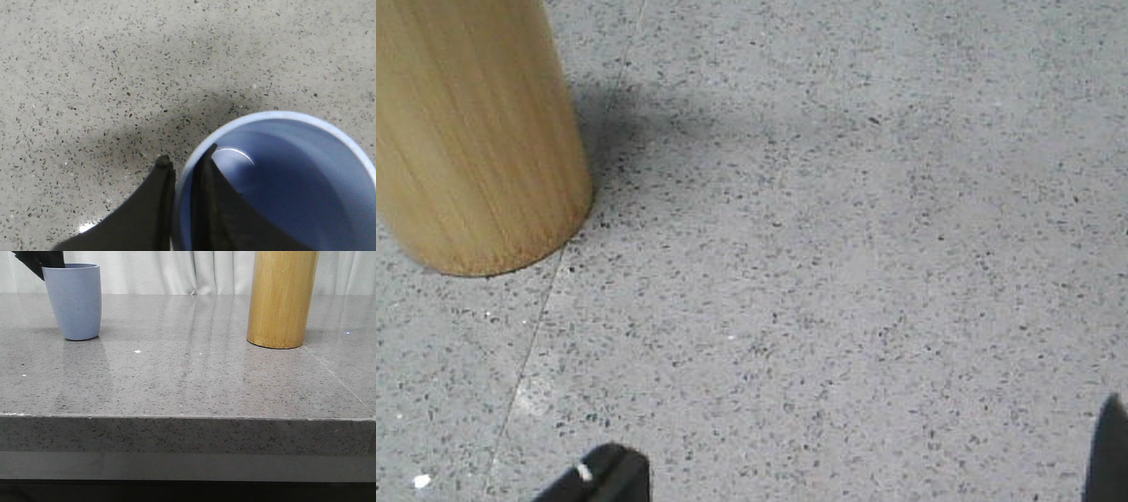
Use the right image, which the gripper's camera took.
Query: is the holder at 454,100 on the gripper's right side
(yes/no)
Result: No
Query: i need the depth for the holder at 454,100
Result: Approx. 24.8 centimetres
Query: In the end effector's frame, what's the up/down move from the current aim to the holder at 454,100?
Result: 3.4 centimetres up
